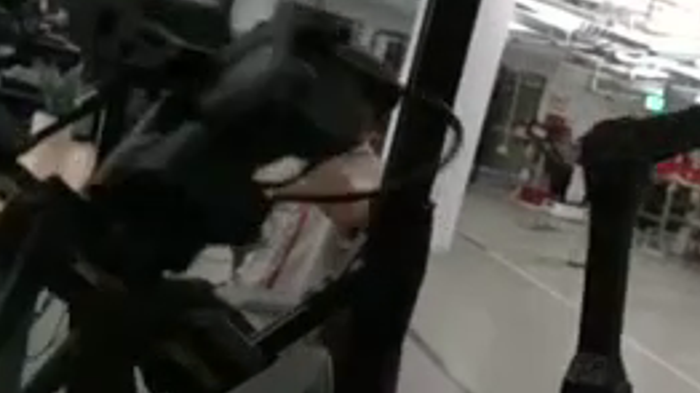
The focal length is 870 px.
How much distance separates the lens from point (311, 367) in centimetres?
9.9

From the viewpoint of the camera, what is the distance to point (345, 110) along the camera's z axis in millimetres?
485

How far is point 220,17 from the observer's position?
0.554 meters

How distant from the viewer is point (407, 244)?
75.1 cm

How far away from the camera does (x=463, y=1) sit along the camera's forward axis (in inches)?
28.85

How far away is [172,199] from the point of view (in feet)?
1.517

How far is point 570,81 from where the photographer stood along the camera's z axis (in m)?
5.649

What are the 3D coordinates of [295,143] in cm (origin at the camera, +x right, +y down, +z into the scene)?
(-2.8, -2.9, 48.4)

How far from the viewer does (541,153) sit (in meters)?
5.681

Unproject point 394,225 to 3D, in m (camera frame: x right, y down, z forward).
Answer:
(0.040, 0.026, 0.747)

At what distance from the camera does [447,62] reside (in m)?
0.737
